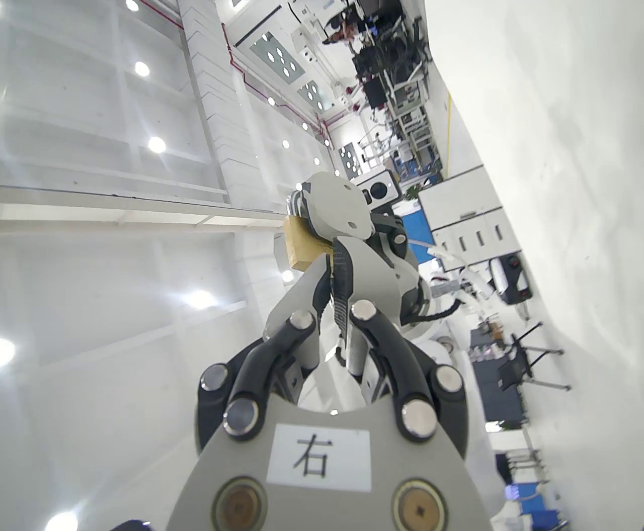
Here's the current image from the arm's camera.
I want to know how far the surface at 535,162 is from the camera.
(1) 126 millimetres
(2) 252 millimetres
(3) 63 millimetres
(2) 252 millimetres
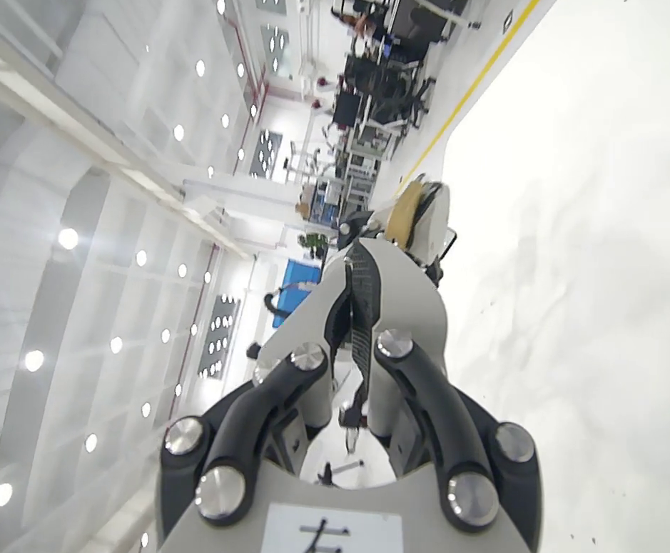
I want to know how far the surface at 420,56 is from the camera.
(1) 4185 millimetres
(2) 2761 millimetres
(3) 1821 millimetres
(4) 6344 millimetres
(1) 4185 millimetres
